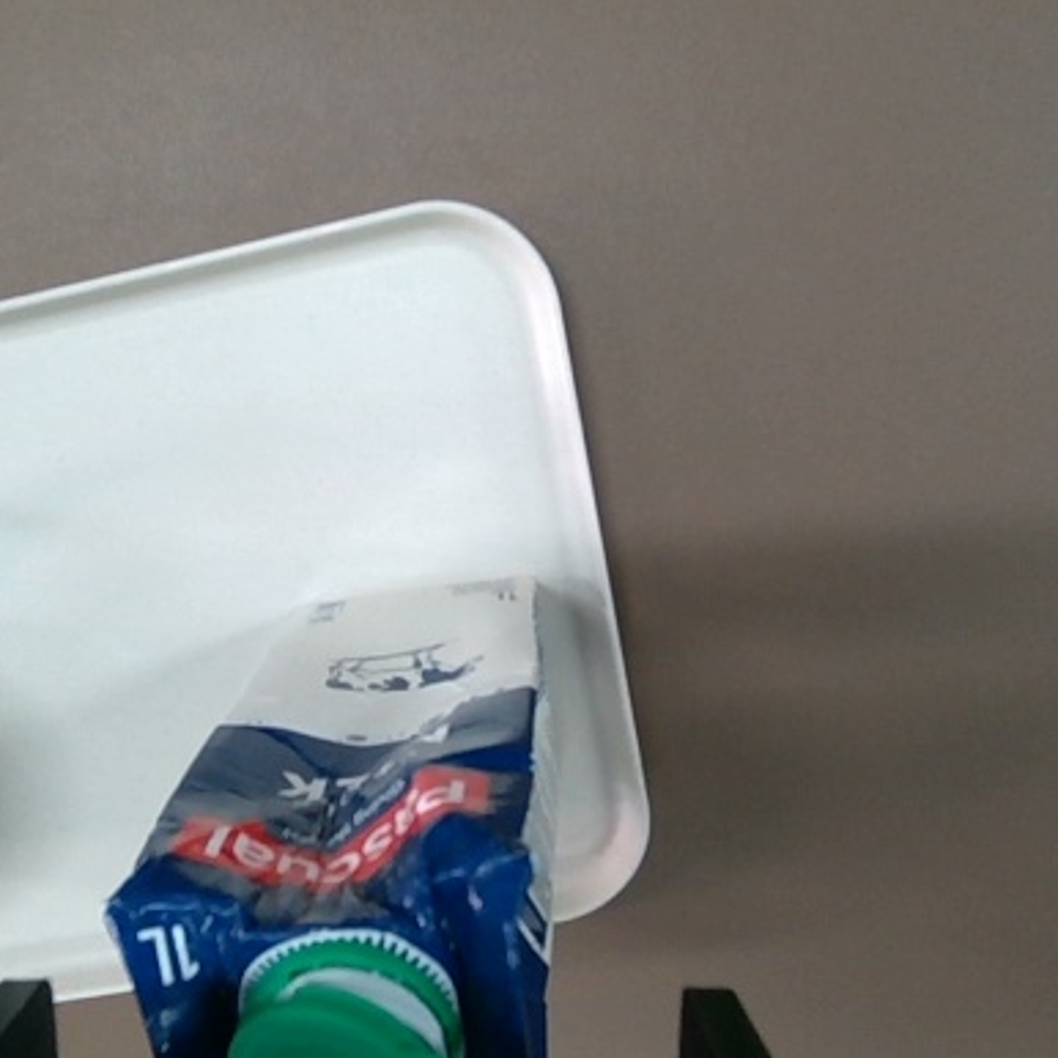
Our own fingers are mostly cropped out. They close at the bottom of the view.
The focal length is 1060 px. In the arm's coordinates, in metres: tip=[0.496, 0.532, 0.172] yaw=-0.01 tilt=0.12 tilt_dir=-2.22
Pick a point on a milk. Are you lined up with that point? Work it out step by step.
Milk: at (360, 985)
Where the gripper would land: (378, 1015)
Gap right in the image: about 0.001 m
Gap up in the image: about 0.018 m
Image right, in the arm's axes = (cos(yaw), sin(yaw)) = (cos(-0.01), sin(-0.01)) = (1.000, -0.010)
Image up, in the arm's axes = (-sin(yaw), cos(yaw)) = (0.010, 1.000)
Move = gap right * image right + gap up * image up = 0.001 * (1.000, -0.010) + 0.018 * (0.010, 1.000) = (0.001, 0.018) m
Target = tip + move = (0.496, 0.532) + (0.001, 0.018) = (0.497, 0.550) m
Length of the move = sqrt(0.001^2 + 0.018^2) = 0.018 m
Lined up (within 0.02 m)? 0.018 < 0.02, so yes
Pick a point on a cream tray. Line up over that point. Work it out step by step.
Cream tray: at (253, 379)
Where the gripper would land: (378, 1015)
Gap right in the image: about -0.056 m
Gap up in the image: about 0.100 m
Image right, in the arm's axes = (cos(yaw), sin(yaw)) = (cos(-0.01), sin(-0.01)) = (1.000, -0.010)
Image up, in the arm's axes = (-sin(yaw), cos(yaw)) = (0.010, 1.000)
Move = gap right * image right + gap up * image up = -0.056 * (1.000, -0.010) + 0.100 * (0.010, 1.000) = (-0.055, 0.101) m
Target = tip + move = (0.496, 0.532) + (-0.055, 0.101) = (0.441, 0.633) m
Length of the move = sqrt((-0.055)^2 + 0.101^2) = 0.115 m
Already lined up (within 0.02 m)? 0.115 >= 0.02, so no
